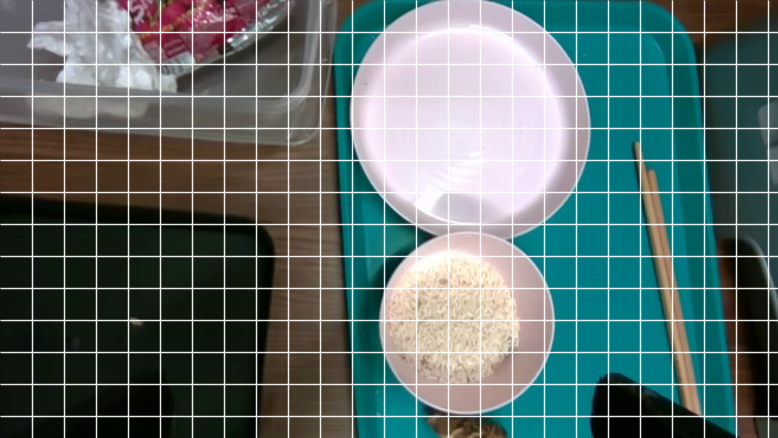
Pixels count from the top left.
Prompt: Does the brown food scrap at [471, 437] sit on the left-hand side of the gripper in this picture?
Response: No

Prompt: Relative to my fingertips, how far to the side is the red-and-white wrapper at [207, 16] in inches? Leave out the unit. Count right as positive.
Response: -4.6

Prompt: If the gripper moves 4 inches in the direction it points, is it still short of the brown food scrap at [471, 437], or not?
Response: Yes

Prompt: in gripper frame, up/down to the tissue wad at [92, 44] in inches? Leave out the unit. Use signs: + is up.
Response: 2.3

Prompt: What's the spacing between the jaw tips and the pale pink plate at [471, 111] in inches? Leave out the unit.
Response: 11.6

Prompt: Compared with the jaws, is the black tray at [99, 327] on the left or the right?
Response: left

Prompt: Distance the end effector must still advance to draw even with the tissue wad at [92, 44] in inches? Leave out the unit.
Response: 8.8

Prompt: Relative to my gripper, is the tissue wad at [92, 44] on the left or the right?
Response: left

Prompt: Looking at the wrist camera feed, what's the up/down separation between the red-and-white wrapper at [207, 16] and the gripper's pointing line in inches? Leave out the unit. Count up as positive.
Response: 2.9

